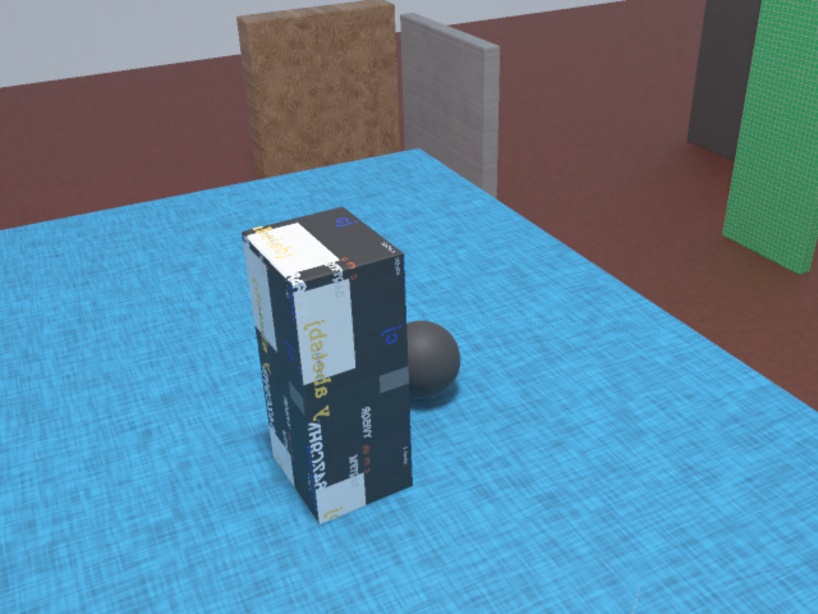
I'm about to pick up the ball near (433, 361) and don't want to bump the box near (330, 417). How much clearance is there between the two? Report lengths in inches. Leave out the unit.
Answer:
0.9
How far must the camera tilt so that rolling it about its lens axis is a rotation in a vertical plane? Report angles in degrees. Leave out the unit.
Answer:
30
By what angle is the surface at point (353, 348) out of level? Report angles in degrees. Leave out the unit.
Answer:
90
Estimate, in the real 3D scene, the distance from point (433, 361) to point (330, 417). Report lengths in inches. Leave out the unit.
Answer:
3.7
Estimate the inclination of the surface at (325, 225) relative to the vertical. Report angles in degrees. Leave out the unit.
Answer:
90
